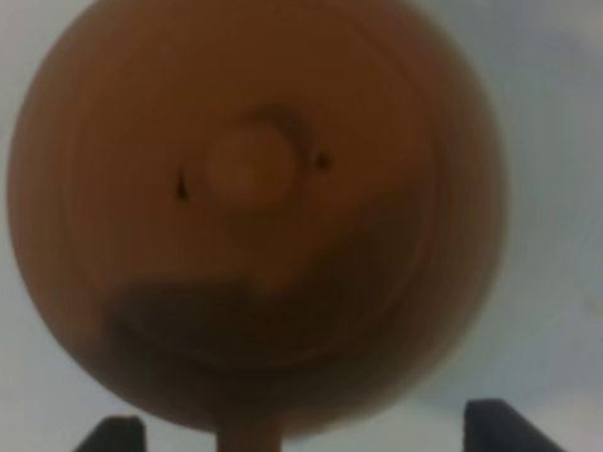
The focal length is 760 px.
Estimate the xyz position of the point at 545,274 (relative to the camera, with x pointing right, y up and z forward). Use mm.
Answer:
(57, -12, 183)

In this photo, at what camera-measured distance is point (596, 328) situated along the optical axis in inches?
7.12

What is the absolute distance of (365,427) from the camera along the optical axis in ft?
0.578

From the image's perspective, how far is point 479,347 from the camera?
0.179 metres

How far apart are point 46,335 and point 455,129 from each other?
0.349 ft

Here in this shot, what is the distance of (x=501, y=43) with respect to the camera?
185 mm

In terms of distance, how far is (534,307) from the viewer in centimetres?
18.1

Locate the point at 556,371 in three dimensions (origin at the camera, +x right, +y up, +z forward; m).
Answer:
(0.059, -0.034, 0.180)

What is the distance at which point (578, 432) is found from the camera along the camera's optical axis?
177 mm

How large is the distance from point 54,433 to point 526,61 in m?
0.141

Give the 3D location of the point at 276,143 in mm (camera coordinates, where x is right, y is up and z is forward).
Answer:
(-5, 18, 165)

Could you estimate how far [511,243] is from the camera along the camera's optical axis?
18.3 cm

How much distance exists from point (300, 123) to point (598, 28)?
0.246ft

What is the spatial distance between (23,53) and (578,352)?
0.147 metres

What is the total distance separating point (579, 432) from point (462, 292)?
4.1cm

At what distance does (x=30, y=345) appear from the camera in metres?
0.176

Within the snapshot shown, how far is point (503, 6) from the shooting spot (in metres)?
0.184
